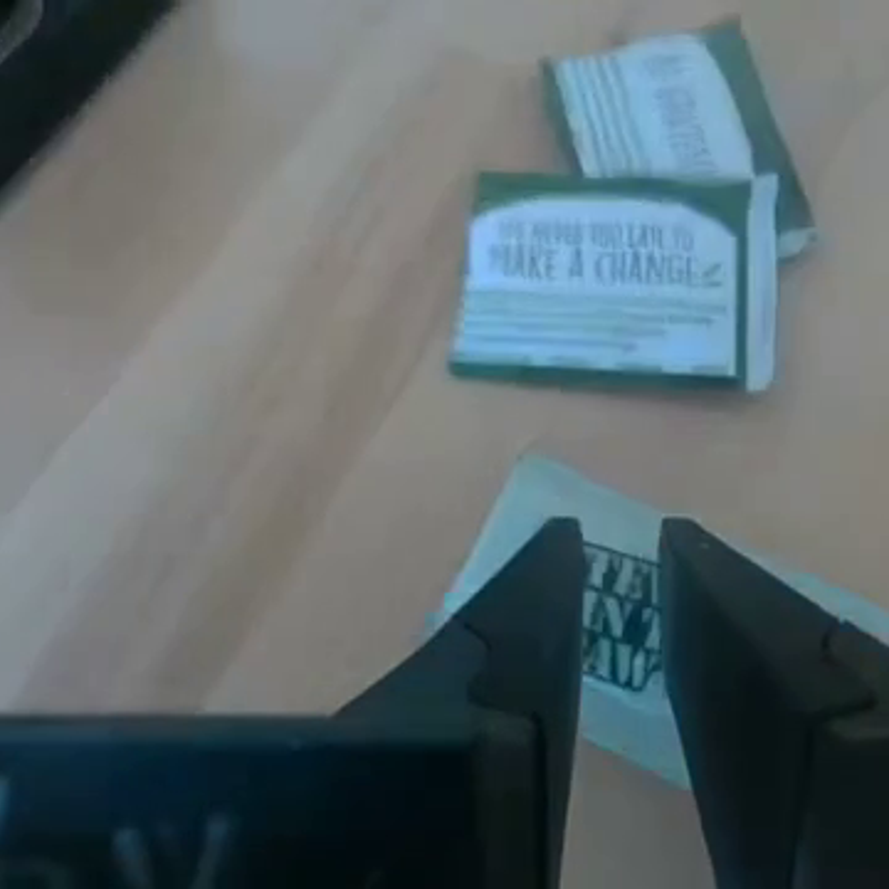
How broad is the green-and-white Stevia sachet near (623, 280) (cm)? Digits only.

5.1

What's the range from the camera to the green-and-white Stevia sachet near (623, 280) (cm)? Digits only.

13.3

